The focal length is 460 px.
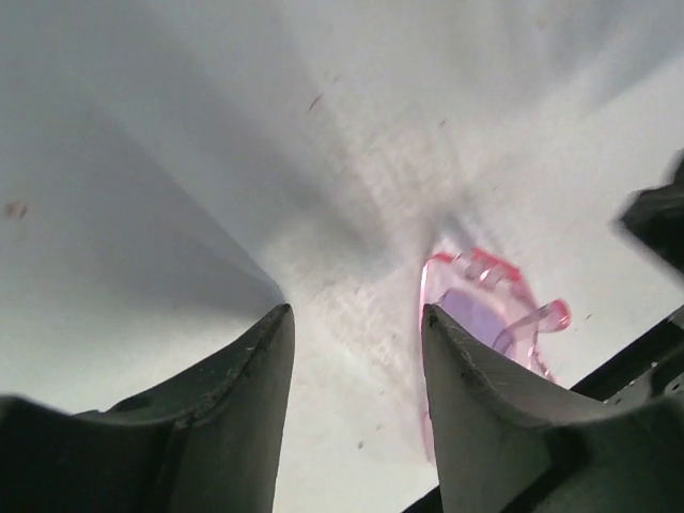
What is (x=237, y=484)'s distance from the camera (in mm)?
82

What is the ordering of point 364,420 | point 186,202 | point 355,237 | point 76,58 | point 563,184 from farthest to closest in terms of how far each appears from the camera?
point 364,420 > point 563,184 > point 355,237 > point 186,202 > point 76,58

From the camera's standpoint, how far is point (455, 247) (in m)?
0.165

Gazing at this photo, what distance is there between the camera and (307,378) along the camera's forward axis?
173 mm

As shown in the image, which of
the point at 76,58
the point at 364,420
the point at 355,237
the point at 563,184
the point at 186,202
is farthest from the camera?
the point at 364,420

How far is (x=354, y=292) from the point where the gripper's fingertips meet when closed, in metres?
0.011

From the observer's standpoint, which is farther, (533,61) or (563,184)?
(563,184)

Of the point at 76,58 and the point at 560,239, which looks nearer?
the point at 76,58

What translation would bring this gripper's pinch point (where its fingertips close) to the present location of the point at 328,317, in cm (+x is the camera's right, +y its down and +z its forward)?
(-0.9, 0.3, 1.1)

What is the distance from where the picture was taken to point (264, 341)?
10.9 centimetres

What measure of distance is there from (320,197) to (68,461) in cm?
10.0

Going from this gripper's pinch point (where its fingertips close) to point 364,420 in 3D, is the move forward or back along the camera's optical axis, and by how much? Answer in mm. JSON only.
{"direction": "forward", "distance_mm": 52}

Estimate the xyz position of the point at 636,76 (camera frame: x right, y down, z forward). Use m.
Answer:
(0.102, -0.062, 0.153)

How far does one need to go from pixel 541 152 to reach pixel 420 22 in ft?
0.219

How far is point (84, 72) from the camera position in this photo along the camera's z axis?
97 mm

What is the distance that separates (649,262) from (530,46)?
0.147 m

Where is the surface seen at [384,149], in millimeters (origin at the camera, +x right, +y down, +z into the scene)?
(12, -31, 133)

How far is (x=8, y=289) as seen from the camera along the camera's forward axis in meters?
0.115

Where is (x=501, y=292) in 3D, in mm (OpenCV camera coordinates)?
(67, 15, 188)

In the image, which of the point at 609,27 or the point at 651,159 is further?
the point at 651,159

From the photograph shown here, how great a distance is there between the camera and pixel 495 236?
170 millimetres

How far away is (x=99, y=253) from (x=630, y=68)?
17.4cm

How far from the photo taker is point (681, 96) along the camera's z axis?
0.549 feet

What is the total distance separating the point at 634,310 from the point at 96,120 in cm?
26.1

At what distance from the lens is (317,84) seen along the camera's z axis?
11.6cm

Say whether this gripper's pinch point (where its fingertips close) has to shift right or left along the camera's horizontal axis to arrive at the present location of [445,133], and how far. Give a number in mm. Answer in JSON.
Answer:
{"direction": "right", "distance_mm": 26}
